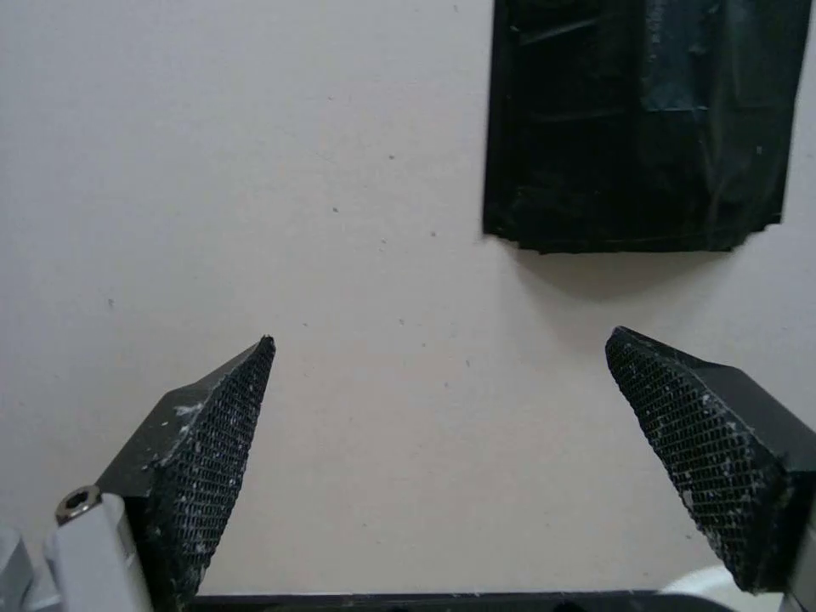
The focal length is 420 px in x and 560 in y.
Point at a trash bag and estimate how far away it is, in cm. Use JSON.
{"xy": [642, 113], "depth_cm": 38.1}
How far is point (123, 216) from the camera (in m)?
0.450
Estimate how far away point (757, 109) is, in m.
0.397
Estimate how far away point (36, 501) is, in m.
0.516
